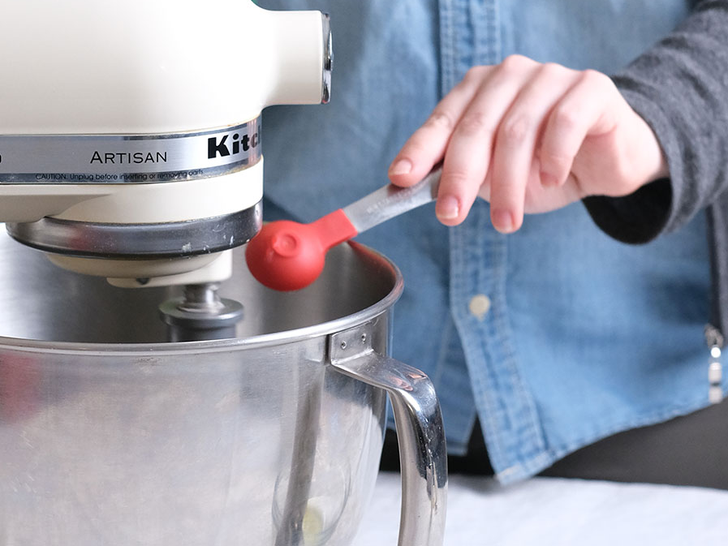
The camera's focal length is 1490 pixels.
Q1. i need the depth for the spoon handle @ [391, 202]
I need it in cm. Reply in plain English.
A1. The camera is separated from the spoon handle @ [391, 202] by 68.8 cm.

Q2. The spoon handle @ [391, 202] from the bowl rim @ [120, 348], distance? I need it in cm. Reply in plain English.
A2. In the real scene, the spoon handle @ [391, 202] and the bowl rim @ [120, 348] are separated by 18.1 cm, point to point.

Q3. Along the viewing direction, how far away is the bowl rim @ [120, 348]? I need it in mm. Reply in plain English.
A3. Relative to the camera, the bowl rim @ [120, 348] sits at a depth of 557 mm.

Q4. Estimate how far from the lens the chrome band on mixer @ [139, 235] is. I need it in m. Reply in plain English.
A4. The camera sees the chrome band on mixer @ [139, 235] at a depth of 0.593 m.

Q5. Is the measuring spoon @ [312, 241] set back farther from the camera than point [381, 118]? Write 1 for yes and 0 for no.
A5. 0

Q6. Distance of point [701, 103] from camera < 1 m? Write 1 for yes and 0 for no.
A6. 1

